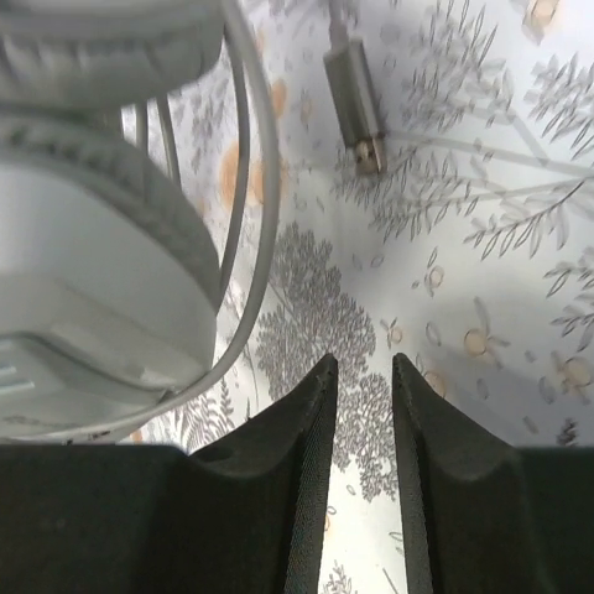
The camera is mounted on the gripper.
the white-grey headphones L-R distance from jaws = left 5.0 centimetres
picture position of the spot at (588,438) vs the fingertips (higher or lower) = lower
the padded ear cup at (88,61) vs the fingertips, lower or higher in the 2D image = higher
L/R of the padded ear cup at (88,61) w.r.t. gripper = left
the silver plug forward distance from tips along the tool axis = 10.5 centimetres
